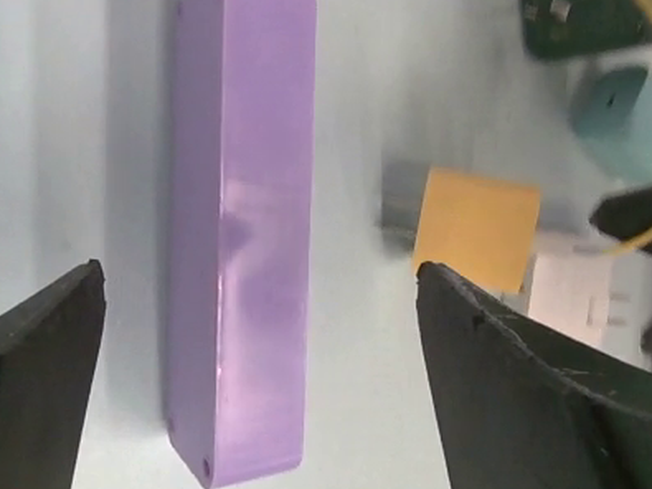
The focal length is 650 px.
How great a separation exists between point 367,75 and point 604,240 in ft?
0.52

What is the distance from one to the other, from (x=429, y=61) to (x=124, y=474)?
19.5 cm

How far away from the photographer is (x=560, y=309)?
0.29 meters

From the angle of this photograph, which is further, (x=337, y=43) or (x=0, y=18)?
(x=337, y=43)

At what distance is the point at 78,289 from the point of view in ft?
0.41

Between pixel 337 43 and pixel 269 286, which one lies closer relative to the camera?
pixel 269 286

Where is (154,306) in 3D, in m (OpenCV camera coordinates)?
(-0.059, 0.021, 0.215)

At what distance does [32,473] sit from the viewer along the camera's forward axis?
101 mm

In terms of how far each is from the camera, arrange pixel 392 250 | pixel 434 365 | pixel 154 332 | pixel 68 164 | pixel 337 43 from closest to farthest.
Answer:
1. pixel 434 365
2. pixel 68 164
3. pixel 154 332
4. pixel 337 43
5. pixel 392 250

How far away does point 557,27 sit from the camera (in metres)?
0.27

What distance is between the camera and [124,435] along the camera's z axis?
215 mm

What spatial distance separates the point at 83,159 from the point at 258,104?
0.217 ft

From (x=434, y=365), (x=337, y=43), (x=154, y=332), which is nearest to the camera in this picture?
(x=434, y=365)

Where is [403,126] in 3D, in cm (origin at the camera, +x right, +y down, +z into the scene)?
(3.1, -4.8, 25.7)

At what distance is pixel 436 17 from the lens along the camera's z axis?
258 mm

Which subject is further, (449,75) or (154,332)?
(449,75)

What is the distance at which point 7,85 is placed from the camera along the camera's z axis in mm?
183

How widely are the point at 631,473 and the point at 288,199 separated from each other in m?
0.13

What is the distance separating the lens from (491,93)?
0.28m

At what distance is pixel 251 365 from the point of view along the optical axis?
181mm

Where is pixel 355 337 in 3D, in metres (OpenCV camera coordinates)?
(0.012, 0.036, 0.258)

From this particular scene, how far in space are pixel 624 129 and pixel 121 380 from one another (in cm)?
23.6

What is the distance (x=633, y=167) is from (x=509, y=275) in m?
0.10
